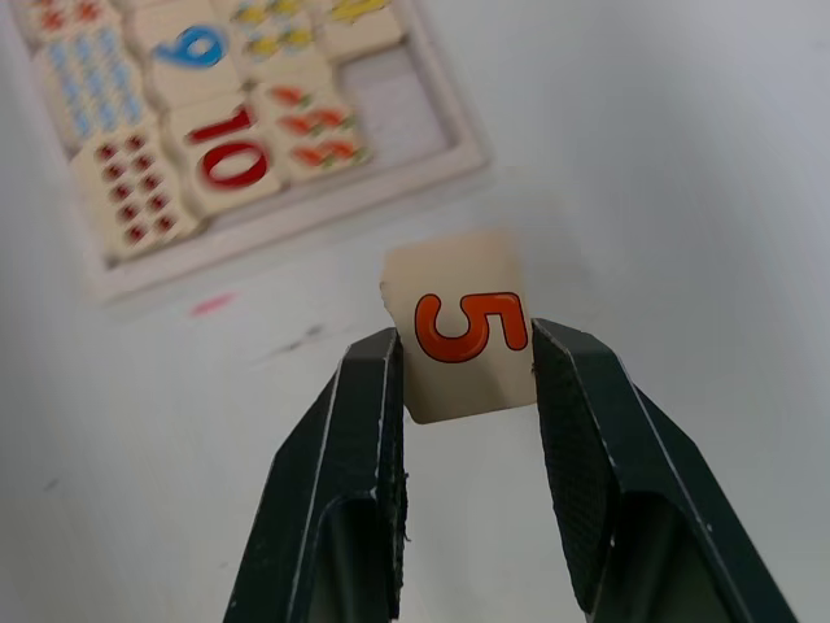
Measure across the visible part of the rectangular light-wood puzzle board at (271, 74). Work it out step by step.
True size: about 12.6 cm
Opposite edges: (49, 154), (423, 21)
Apparent size = sqrt((423 - 49)^2 + (154 - 21)^2) = 397 px
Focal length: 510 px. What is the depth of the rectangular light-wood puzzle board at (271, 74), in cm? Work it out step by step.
Depth = focal length * true size / apparent size = 510 * 12.6 / 397 = 16.2 cm
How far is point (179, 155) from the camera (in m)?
0.154
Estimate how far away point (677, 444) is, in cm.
6.4
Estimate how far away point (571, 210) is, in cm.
17.1
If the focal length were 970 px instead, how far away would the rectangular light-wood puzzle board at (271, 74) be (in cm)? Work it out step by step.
Depth = focal length * true size / apparent size = 970 * 12.6 / 397 = 30.8 cm
